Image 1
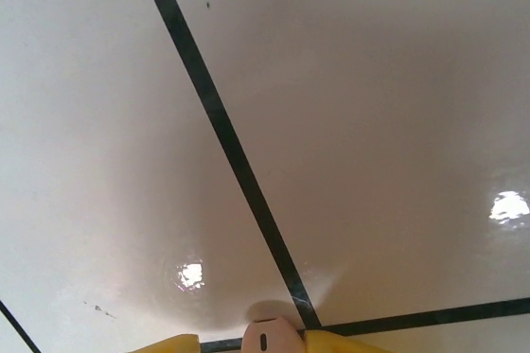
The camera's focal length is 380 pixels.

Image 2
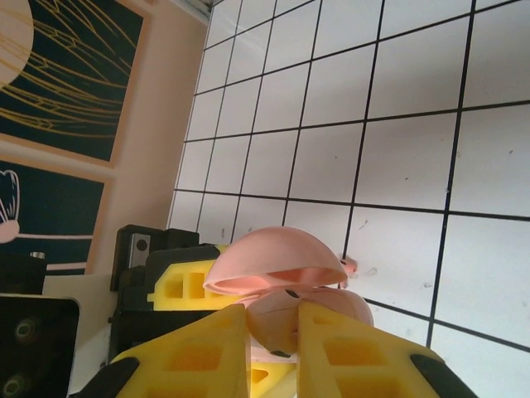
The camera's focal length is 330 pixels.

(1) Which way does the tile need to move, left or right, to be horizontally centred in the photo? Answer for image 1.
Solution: right
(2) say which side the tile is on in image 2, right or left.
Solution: right
